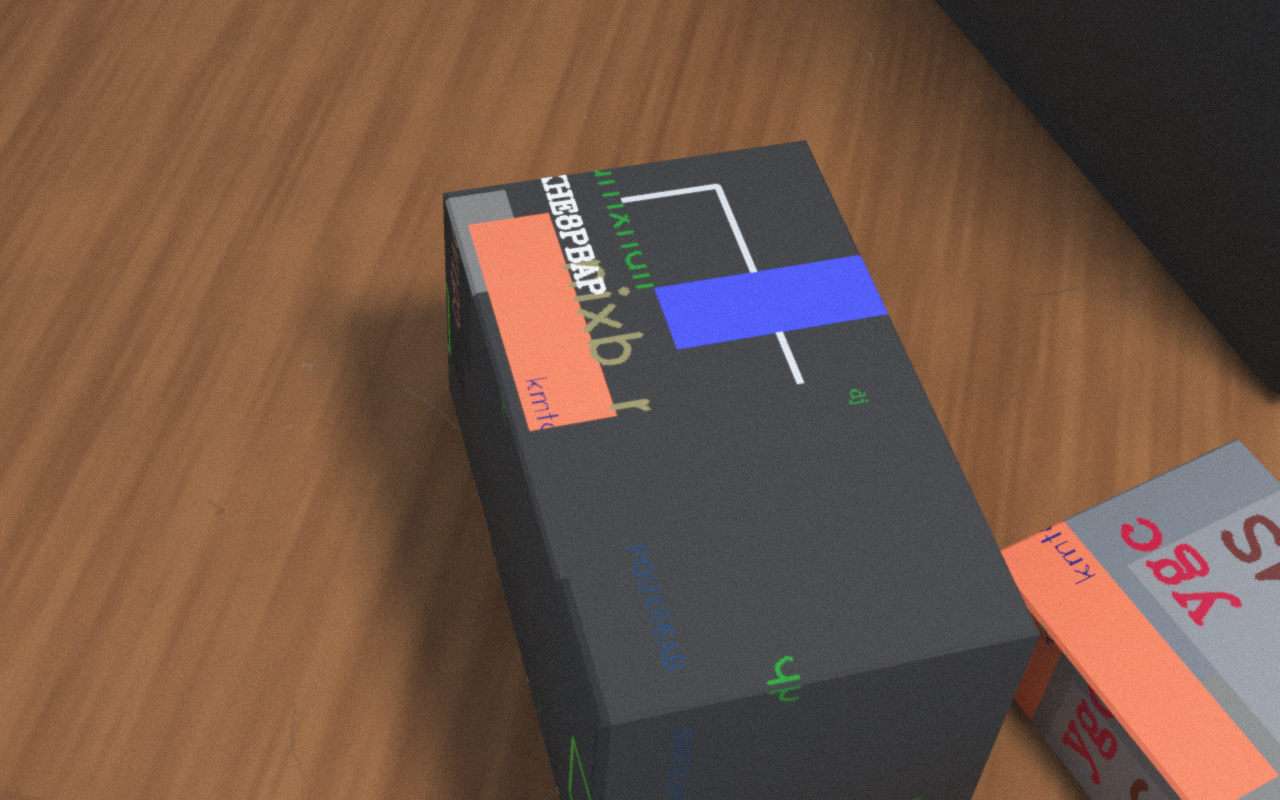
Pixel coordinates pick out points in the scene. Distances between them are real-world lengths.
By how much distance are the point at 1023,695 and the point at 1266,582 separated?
54mm

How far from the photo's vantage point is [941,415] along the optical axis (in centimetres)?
43.4

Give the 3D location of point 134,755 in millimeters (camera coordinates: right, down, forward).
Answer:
(-100, 70, 366)

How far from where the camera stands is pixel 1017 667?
0.328m

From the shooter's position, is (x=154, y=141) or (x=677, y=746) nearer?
(x=677, y=746)

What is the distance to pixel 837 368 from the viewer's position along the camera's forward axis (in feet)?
1.168

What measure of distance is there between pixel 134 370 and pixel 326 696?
10.0cm

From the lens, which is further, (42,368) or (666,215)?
(42,368)

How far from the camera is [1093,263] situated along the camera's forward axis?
18.44 inches

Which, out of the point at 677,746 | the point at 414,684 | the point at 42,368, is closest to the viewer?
the point at 677,746

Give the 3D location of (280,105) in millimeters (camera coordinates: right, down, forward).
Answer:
(-95, -78, 488)

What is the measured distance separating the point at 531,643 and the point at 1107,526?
4.73 inches

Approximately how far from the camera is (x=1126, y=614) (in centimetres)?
36.6

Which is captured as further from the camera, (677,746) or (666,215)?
(666,215)

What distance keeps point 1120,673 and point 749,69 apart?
0.217 m

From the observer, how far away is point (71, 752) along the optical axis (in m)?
0.365

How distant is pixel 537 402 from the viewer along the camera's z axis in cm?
34.6

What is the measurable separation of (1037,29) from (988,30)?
2.6 centimetres

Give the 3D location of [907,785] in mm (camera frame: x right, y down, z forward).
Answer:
(51, 74, 355)

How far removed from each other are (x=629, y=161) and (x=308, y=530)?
13.9 cm

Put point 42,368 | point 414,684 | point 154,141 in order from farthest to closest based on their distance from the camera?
point 154,141
point 42,368
point 414,684

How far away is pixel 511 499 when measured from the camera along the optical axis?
0.359 meters

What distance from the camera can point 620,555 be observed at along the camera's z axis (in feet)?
1.068
